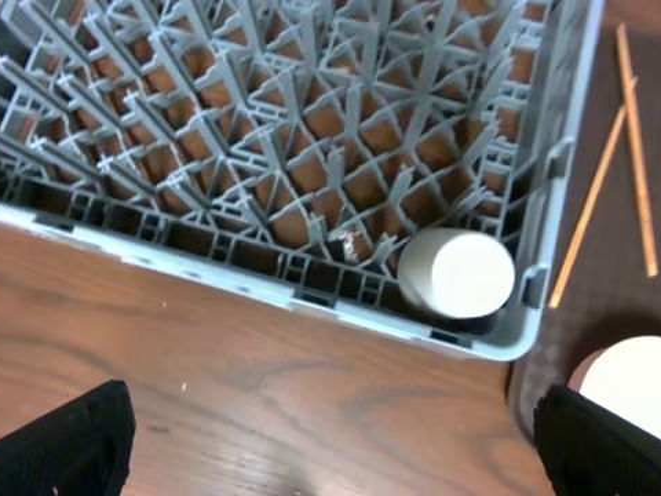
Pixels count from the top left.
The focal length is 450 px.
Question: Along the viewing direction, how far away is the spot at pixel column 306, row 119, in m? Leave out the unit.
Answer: 0.417

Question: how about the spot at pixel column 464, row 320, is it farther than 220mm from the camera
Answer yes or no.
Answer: yes

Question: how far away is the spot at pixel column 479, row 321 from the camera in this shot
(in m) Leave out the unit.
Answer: 0.344

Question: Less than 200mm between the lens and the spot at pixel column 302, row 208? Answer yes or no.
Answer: no

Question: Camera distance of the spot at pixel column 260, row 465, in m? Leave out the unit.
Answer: 0.375

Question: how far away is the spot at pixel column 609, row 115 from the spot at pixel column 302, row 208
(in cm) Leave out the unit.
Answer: 30.6

